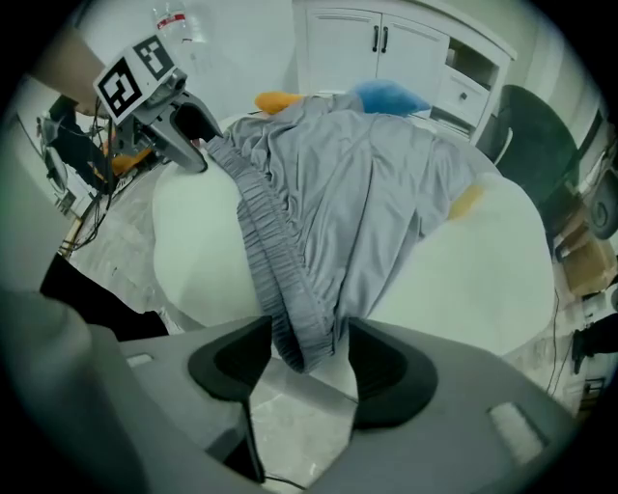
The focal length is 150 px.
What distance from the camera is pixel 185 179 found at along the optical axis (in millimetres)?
164

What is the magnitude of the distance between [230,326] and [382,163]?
17.4 centimetres

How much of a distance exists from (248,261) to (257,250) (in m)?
0.022

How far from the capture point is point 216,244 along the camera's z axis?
13.4cm

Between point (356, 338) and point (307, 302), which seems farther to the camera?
point (307, 302)

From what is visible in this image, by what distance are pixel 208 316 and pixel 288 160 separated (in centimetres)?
16.7

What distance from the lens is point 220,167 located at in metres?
0.158

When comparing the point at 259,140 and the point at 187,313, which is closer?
the point at 187,313

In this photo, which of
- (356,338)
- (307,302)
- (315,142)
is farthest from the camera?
(315,142)

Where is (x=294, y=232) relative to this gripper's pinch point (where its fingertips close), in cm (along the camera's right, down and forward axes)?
(-0.4, -6.6, 0.5)

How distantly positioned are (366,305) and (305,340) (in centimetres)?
5.0

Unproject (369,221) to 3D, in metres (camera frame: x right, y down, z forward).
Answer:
(0.046, -0.021, 0.108)

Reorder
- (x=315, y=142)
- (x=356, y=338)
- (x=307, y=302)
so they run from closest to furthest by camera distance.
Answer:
1. (x=356, y=338)
2. (x=307, y=302)
3. (x=315, y=142)

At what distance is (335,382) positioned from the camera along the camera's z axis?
0.089m

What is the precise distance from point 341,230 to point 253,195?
82mm

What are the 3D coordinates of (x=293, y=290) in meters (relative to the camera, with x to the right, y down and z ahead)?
(-0.012, 0.030, 0.101)

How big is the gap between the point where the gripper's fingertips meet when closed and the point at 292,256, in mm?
48

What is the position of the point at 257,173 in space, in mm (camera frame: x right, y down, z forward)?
(-50, -72, 126)

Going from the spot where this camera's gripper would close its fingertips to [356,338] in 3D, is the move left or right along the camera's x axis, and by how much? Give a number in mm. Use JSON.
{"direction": "right", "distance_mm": 34}

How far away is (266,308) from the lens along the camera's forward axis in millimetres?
104

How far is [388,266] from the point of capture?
10.3cm

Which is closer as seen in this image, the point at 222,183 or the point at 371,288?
the point at 371,288

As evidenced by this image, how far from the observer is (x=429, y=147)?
12.7 centimetres

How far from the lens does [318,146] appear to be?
13.0 cm

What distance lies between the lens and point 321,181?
0.119 m

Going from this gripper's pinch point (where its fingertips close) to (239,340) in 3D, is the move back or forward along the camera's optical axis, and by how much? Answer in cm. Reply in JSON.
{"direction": "back", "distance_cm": 5.0}

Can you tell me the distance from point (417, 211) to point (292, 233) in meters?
0.111
